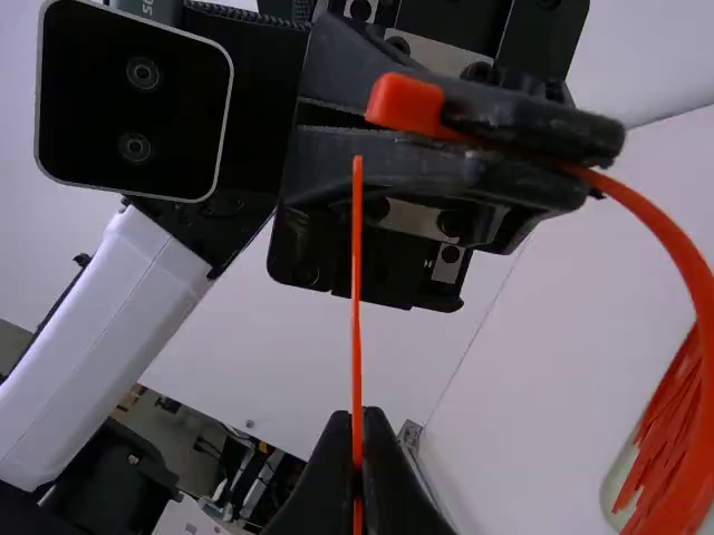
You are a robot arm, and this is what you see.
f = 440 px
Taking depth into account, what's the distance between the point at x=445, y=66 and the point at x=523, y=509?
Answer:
54.8 cm
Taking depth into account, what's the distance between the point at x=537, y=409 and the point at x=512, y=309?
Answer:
21.9 cm
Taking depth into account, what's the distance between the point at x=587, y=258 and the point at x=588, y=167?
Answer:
66.2 cm
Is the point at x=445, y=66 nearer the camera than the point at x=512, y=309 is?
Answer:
Yes
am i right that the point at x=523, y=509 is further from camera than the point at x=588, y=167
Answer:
Yes
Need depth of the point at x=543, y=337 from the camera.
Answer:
64.0 cm
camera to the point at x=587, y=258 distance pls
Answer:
63.9 cm
